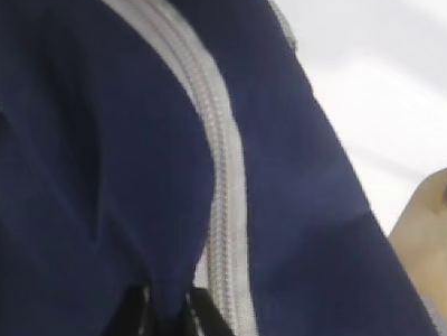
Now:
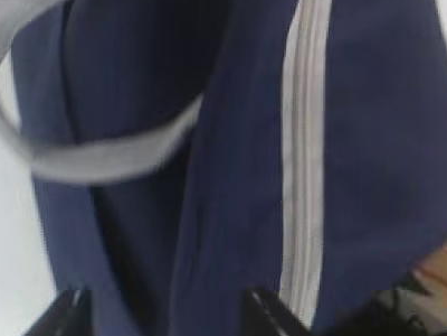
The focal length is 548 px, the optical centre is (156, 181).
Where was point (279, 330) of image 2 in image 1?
on the gripper
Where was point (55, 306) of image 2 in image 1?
on the gripper
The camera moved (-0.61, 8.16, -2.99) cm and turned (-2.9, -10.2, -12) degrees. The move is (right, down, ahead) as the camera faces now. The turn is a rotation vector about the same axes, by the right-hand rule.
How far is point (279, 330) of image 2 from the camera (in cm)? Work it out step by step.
In image 1: it moves with the camera, so can't triangulate
Depth ≈ 9.5 cm
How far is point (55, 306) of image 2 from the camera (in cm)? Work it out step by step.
In image 1: it moves with the camera, so can't triangulate
Depth ≈ 10.5 cm
